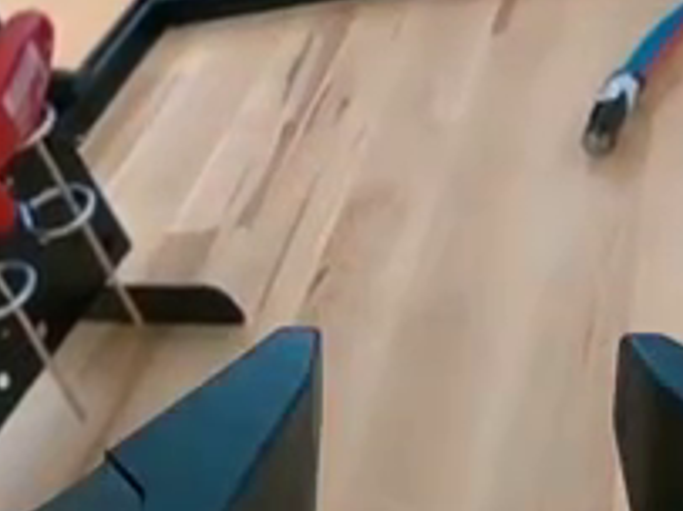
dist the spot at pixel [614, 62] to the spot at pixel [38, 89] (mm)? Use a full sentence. Going straight from the spot at pixel [614, 62] to the spot at pixel [38, 89] covers 271 mm.
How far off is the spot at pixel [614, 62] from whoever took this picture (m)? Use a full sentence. From the lens, the spot at pixel [614, 62] is about 0.503 m away.
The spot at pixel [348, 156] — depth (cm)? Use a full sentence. The z-distance from the camera to the spot at pixel [348, 156] is 51.7 cm.
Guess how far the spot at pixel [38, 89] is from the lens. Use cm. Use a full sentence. The spot at pixel [38, 89] lies at roughly 36.2 cm from the camera.
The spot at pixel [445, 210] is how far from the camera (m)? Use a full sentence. In this image, the depth of the spot at pixel [445, 210] is roughly 0.461 m.
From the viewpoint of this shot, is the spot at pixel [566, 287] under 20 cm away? no
